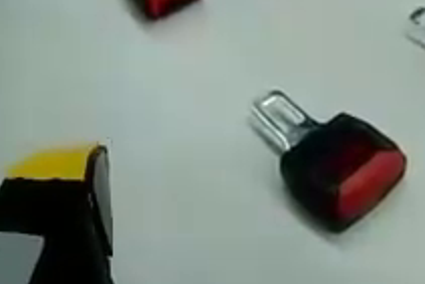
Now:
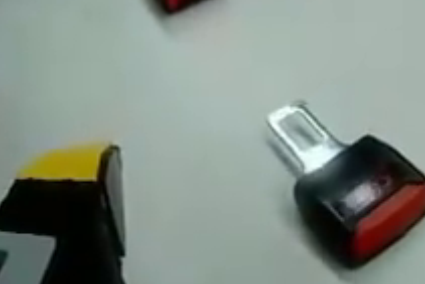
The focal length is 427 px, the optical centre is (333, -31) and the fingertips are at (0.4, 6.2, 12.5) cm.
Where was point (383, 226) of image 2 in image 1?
[363, 189]
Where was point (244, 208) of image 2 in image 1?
[234, 185]
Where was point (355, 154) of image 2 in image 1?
[331, 130]
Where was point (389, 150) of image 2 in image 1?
[362, 124]
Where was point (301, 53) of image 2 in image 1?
[275, 49]
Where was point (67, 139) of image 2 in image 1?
[63, 136]
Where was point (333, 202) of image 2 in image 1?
[316, 172]
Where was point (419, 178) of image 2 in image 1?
[390, 146]
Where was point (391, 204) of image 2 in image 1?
[368, 169]
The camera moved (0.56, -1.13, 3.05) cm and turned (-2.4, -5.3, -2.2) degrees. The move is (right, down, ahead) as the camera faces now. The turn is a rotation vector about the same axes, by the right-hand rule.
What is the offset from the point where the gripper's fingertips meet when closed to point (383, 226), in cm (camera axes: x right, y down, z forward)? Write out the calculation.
Same point in image 1: (363, 189)
Lens distortion: too large to triangulate
Estimated depth ≈ 15.6 cm
Right of the camera ≈ 2.1 cm
Down from the camera ≈ 10.9 cm
Offset = (right, down, depth) - fingertips = (2.1, 10.9, 15.6) - (0.4, 6.2, 12.5) = (1.7, 4.7, 3.1) cm
If I closed now, would that point be between the fingertips? no
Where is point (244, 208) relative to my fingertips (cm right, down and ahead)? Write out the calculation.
Same point in image 1: (234, 185)
Lens distortion: too large to triangulate
Estimated depth ≈ 18.2 cm
Right of the camera ≈ -4.3 cm
Down from the camera ≈ 11.7 cm
Offset = (right, down, depth) - fingertips = (-4.3, 11.7, 18.2) - (0.4, 6.2, 12.5) = (-4.7, 5.5, 5.7) cm
If I closed now, would that point be between the fingertips? no
